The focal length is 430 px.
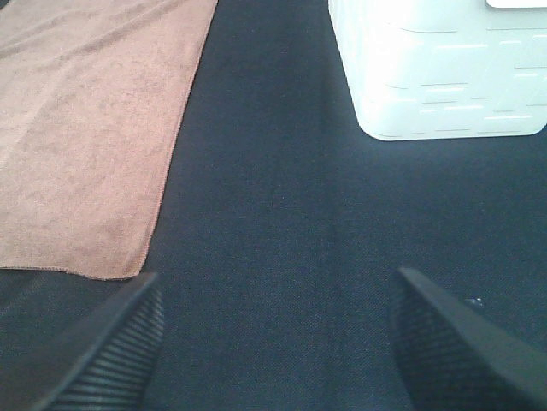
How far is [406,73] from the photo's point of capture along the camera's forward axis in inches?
15.48

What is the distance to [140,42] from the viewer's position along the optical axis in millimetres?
596

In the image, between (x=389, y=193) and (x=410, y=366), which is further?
(x=389, y=193)

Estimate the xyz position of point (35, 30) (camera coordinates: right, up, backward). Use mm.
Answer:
(-338, 227, -613)

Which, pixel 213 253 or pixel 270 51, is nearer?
pixel 213 253

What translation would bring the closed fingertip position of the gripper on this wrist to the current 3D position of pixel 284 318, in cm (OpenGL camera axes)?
(0.8, -7.3, -23.0)

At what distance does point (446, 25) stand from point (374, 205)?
169mm

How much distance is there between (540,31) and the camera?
36.2 centimetres

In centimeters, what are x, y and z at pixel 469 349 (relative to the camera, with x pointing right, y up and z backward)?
(3.6, -2.9, -7.9)

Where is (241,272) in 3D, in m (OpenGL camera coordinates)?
(-0.028, -0.072, -0.377)

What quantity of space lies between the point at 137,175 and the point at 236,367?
223 mm

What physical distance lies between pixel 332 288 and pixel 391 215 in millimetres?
98

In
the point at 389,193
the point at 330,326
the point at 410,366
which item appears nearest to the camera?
the point at 410,366

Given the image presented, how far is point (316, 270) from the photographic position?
0.38 m

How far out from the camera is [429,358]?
9.7 cm

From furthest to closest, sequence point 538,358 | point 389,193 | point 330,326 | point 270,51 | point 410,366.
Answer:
point 270,51 > point 389,193 > point 330,326 > point 410,366 > point 538,358

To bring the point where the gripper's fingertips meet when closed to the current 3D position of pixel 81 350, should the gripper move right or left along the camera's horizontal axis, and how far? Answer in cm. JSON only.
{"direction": "left", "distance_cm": 3.5}

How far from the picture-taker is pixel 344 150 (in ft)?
1.53

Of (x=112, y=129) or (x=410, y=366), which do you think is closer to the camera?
(x=410, y=366)

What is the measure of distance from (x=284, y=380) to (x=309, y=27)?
485 mm

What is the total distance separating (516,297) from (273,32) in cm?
45.2

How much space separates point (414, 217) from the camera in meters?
0.41

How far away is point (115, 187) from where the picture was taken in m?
0.44

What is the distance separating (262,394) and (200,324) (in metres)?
0.07

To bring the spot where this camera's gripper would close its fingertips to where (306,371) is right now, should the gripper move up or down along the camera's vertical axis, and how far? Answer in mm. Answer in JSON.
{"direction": "down", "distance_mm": 105}

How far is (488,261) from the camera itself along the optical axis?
381mm

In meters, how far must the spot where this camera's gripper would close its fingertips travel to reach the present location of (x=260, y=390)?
0.23
